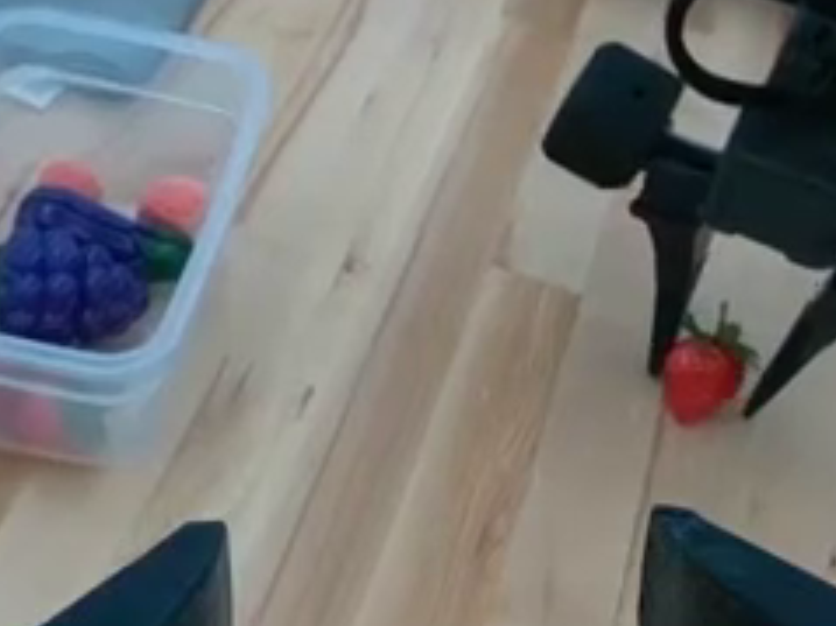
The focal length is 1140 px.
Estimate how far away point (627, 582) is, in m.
0.423
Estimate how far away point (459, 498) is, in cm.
43.8
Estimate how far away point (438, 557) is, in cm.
42.1
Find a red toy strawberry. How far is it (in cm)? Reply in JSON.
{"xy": [708, 361], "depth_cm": 46.2}
